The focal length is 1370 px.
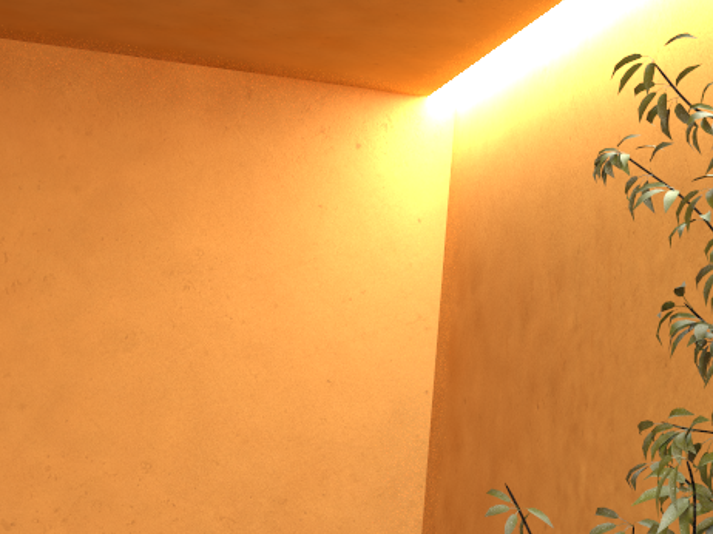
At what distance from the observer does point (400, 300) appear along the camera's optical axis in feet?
19.1

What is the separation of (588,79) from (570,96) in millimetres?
162

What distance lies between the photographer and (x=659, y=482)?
7.32ft

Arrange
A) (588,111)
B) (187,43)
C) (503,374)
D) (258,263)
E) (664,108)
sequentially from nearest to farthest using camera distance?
(664,108), (588,111), (503,374), (187,43), (258,263)

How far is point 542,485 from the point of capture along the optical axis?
4.40 metres

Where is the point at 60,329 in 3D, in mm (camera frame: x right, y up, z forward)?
(-1175, -253, 5523)

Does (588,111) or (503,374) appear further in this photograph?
(503,374)

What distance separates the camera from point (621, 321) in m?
3.91

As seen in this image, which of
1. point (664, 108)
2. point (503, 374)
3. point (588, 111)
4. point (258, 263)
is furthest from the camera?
point (258, 263)

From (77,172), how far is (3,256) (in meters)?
0.45

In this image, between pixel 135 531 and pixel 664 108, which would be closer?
pixel 664 108

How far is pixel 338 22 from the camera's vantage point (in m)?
4.84

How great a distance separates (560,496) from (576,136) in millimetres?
1159

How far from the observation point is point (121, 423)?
5544 mm

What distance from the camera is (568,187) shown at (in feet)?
14.6

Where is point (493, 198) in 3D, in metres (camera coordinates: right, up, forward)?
(0.52, 0.26, 5.26)

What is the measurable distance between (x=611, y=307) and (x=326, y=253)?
1.99m

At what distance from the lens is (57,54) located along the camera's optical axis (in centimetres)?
559

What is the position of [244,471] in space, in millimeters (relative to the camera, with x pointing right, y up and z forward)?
(-462, -844, 5633)

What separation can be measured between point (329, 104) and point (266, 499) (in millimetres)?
1668

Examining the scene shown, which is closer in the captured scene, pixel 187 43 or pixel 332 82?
pixel 187 43

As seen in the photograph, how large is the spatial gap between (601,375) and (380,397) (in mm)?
1883

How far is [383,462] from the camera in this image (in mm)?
5760
